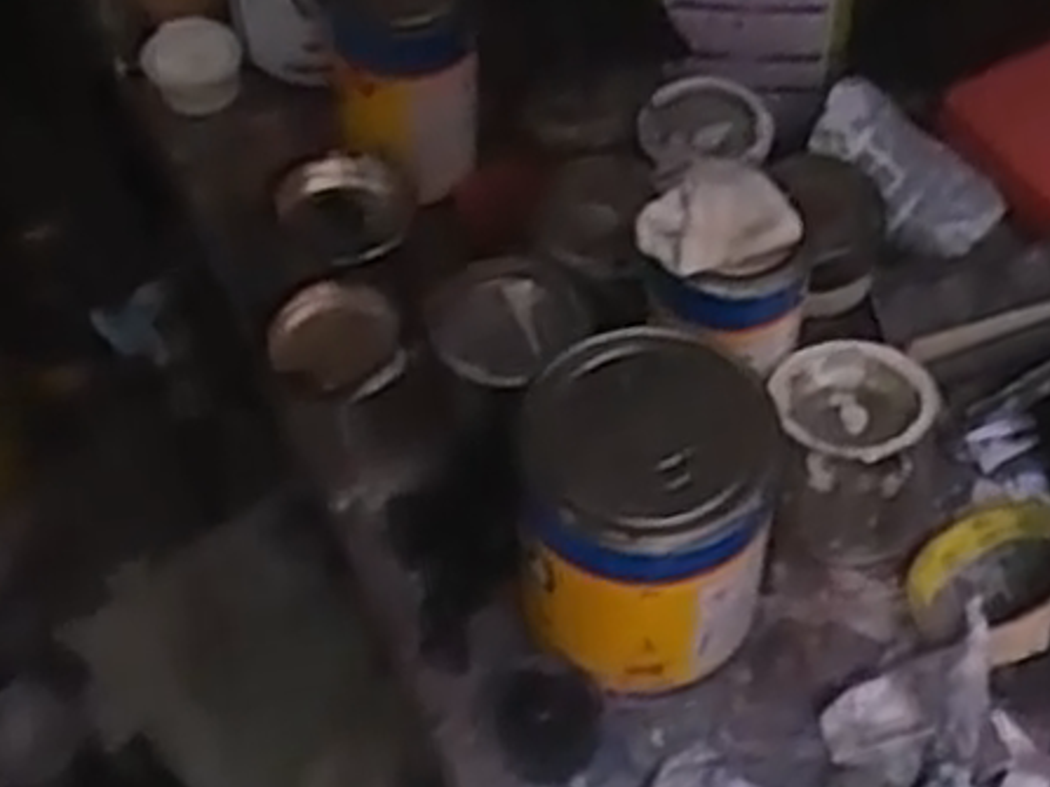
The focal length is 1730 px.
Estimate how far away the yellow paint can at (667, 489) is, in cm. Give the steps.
Opposite edges: (648, 326), (648, 695)
Physical size ≈ 15.3 cm
Apparent size = 695 - 326 = 369 px
Distance = focal length * physical size / apparent size = 1730 * 15.3 / 369 = 71.7 cm
